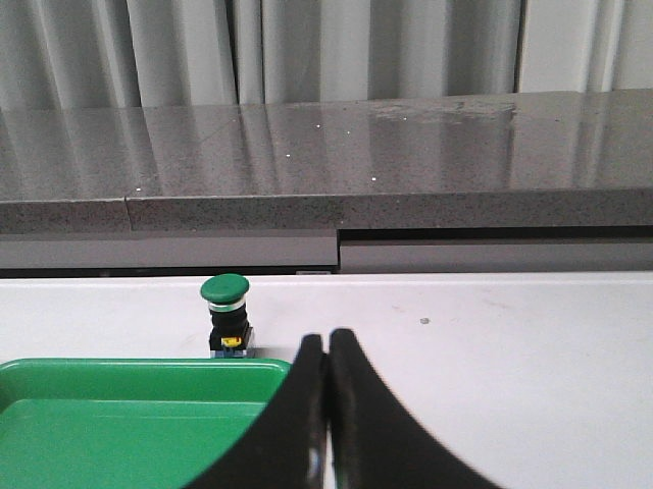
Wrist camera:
Which side edge of the image is the green button at (228, 287) not close to, left or right? Answer: right
Is the left half of the image free of the part of the green tray at (87, 423)? Answer: no
